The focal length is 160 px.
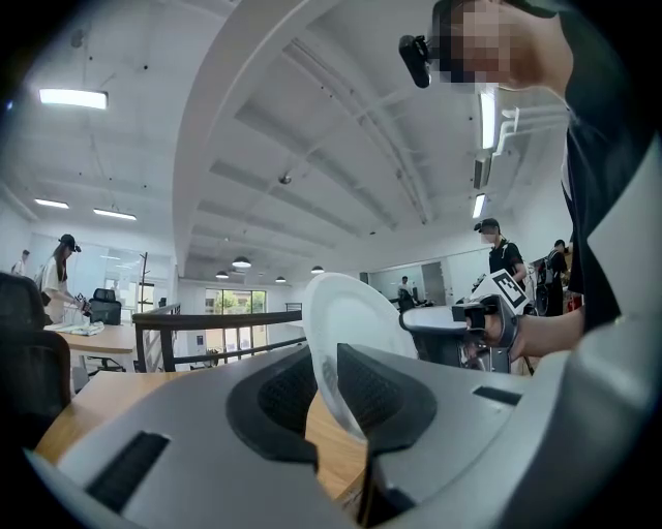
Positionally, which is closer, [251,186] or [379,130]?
[379,130]

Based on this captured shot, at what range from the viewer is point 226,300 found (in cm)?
686.5

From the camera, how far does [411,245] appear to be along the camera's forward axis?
537.9cm

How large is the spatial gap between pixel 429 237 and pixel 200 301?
393.42 inches

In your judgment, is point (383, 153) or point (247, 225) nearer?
point (383, 153)

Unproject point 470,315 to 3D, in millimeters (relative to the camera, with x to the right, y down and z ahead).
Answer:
(168, 59, 145)

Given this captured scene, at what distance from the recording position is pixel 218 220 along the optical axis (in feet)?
13.98

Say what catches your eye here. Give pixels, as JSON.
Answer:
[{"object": "white plate", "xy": [357, 321]}]

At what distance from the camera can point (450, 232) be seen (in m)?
4.50

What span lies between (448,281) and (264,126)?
706.9cm

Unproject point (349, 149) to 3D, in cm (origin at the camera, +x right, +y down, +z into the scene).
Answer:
(37.4, -217.2, 249.9)

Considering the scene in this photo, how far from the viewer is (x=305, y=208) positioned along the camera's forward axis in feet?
14.27

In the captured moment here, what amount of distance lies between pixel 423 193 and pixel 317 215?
3.02 meters

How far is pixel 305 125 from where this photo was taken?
6.574ft

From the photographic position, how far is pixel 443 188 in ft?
10.53

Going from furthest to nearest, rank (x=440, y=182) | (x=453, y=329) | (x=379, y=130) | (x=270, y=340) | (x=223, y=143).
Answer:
1. (x=270, y=340)
2. (x=440, y=182)
3. (x=223, y=143)
4. (x=379, y=130)
5. (x=453, y=329)

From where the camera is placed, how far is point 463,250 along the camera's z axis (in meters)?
4.24

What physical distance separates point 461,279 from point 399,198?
344.9 centimetres
